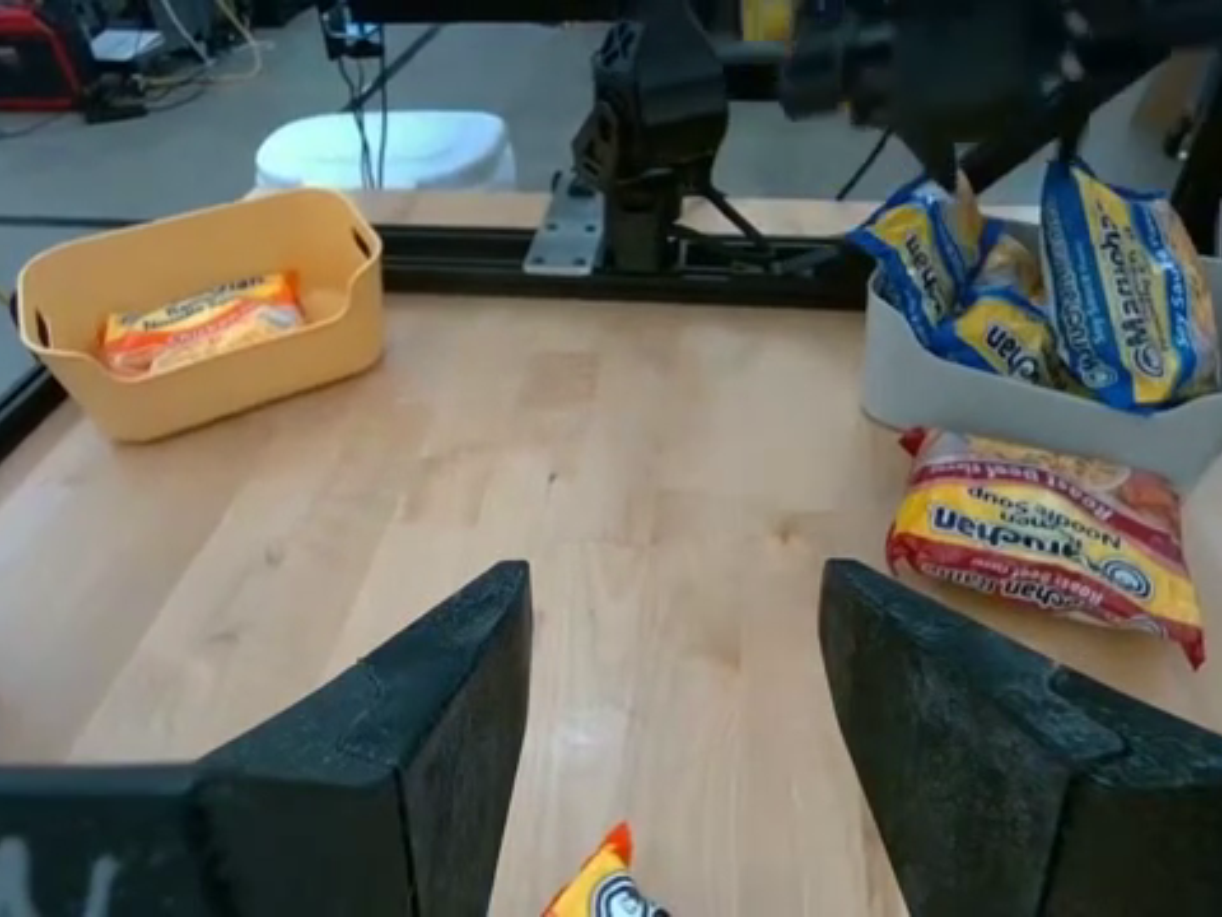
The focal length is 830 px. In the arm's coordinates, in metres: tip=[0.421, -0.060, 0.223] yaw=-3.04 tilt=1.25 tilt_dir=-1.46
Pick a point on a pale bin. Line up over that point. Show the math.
Pale bin: at (1060, 383)
Where the gripper would land: below the picture
Gap right in the picture: about 0.223 m
Gap up in the picture: about 0.291 m
Picture right, in the arm's axes = (cos(yaw), sin(yaw)) = (cos(-3.04), sin(-3.04)) = (-0.995, -0.101)
Picture up, in the arm's axes = (-sin(yaw), cos(yaw)) = (0.101, -0.995)
Move = gap right * picture right + gap up * picture up = 0.223 * (-0.995, -0.101) + 0.291 * (0.101, -0.995) = (-0.192, -0.312) m
Goal = tip + move = (0.421, -0.060) + (-0.192, -0.312) = (0.229, -0.372) m
Length of the move = sqrt((-0.192)^2 + (-0.312)^2) = 0.366 m
Lined up to begin with (within 0.02 m)? 0.366 >= 0.02, so no
